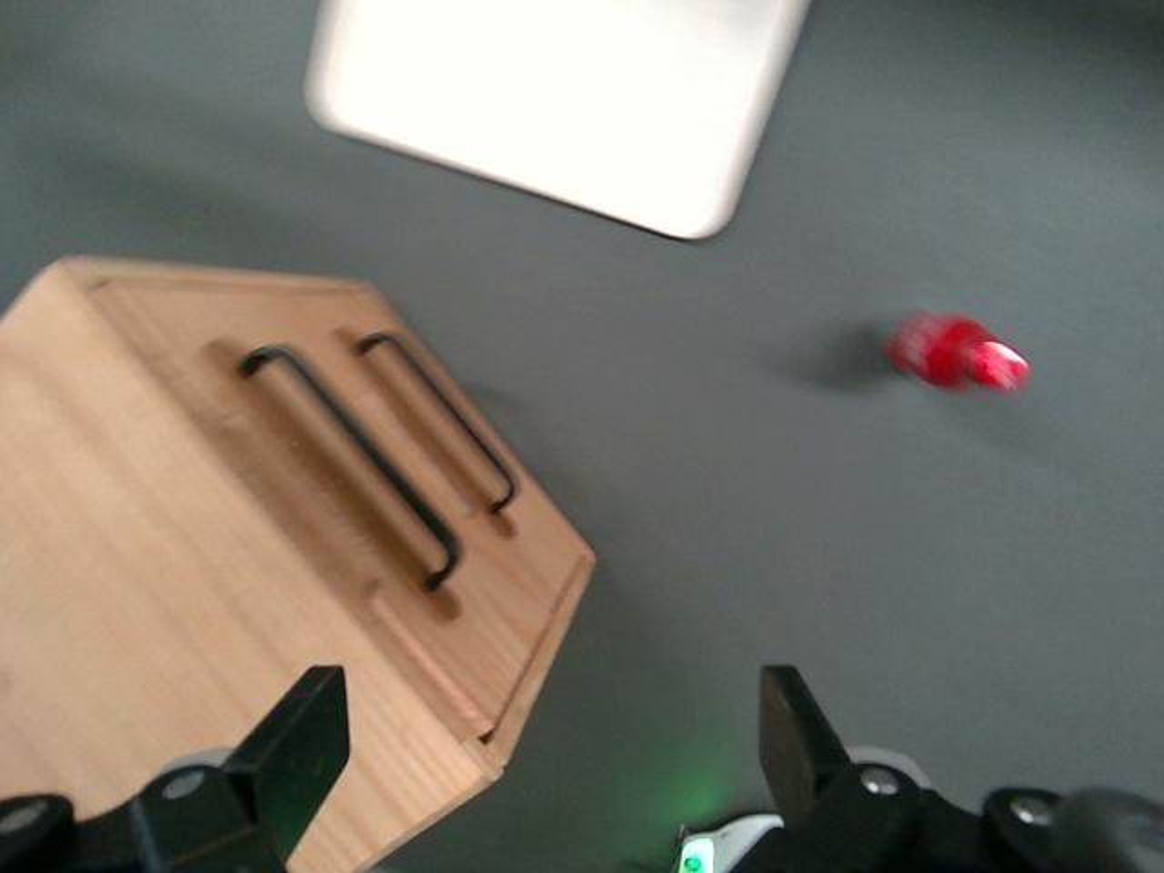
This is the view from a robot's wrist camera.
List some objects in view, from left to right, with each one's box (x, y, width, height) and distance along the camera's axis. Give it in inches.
1. wooden cabinet: [0, 258, 593, 613]; 13.3 in
2. white rectangular tray: [307, 0, 502, 238]; 22.9 in
3. red plastic bottle: [886, 313, 143, 78]; 19.2 in

